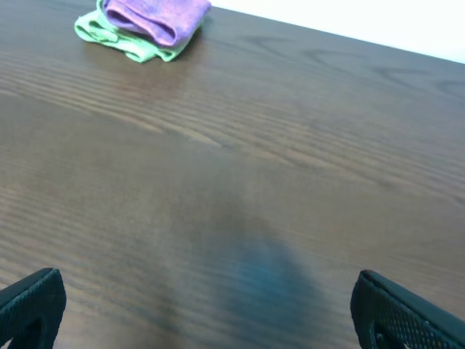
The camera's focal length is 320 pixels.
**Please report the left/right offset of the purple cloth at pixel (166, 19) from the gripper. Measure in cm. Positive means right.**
-4.7

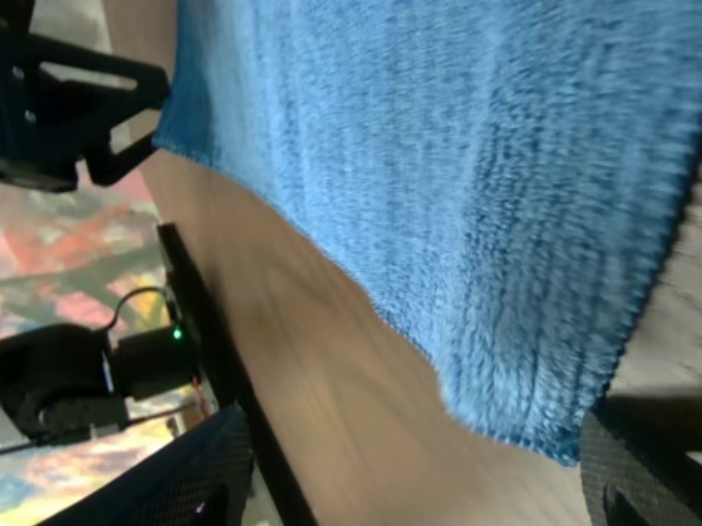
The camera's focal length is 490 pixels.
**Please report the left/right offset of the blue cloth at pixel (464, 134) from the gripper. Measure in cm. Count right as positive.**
+1.1

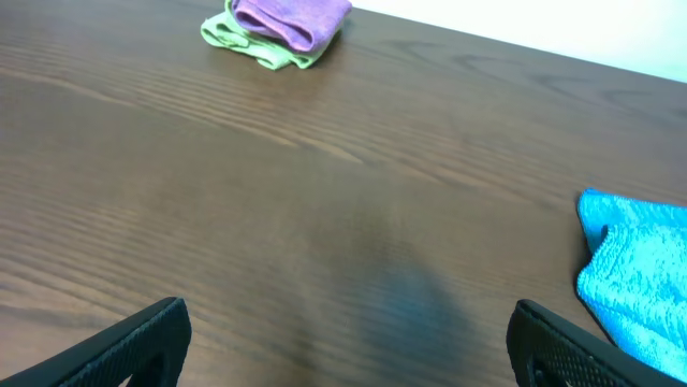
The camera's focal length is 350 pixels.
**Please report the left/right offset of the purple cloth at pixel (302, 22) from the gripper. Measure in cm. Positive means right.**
-4.7

